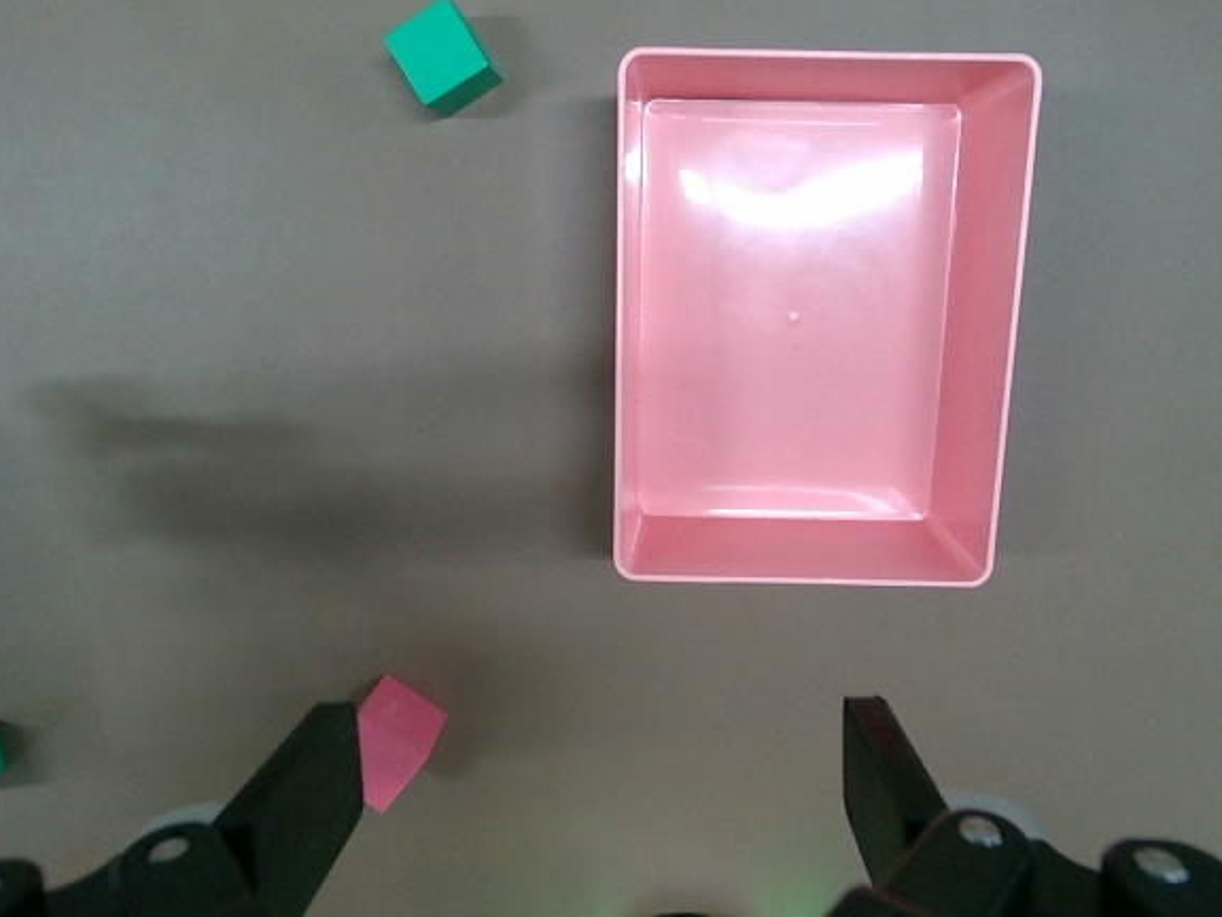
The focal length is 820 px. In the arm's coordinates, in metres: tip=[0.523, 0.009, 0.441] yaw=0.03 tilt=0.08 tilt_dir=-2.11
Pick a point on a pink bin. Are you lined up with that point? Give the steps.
Pink bin: at (822, 567)
Spot straight below the gripper: (661, 381)
Offset right in the picture: about 0.107 m
Offset up in the picture: about -0.113 m
Picture right, in the arm's axes = (cos(yaw), sin(yaw)) = (cos(0.03), sin(0.03)) = (1.000, 0.030)
Picture up, in the arm's axes = (-sin(yaw), cos(yaw)) = (-0.030, 1.000)
Move = offset right * picture right + offset up * picture up = 0.107 * (1.000, 0.030) + (-0.113) * (-0.030, 1.000) = (0.110, -0.110) m
Target = tip + move = (0.523, 0.009) + (0.110, -0.110) = (0.633, -0.101) m
Distance to move = sqrt(0.110^2 + (-0.110)^2) = 0.156 m
Lined up (within 0.02 m)? 0.156 >= 0.02, so no
